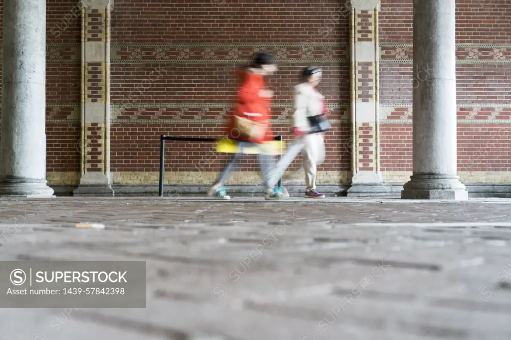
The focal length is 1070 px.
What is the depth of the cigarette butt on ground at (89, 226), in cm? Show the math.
Edges: (74, 225), (105, 226)
Real size ≈ 14.1 cm
Size in pixels = sqrt((105 - 74)^2 + (226 - 225)^2) = 31 px
Depth = focal length * real size / size in pixels = 1070 * 14.1 / 31 = 486.7 cm
